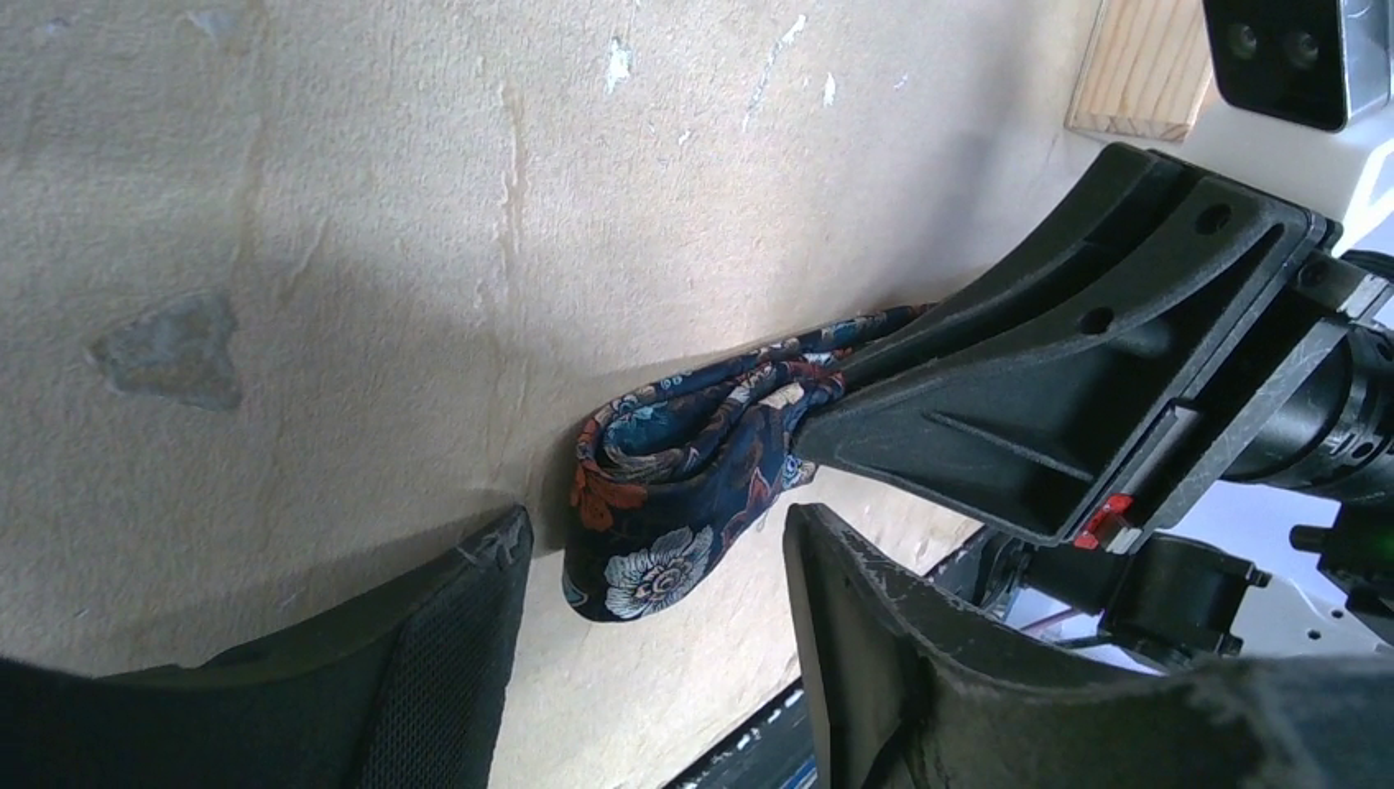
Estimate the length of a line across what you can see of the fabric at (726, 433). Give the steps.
Actual size ≈ 4.0 cm
Edges: (672, 375), (779, 491)
Size in pixels = √((779 − 672)² + (491 − 375)²) = 158 px
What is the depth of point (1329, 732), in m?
0.032
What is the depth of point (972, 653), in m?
0.074
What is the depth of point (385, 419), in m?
0.119
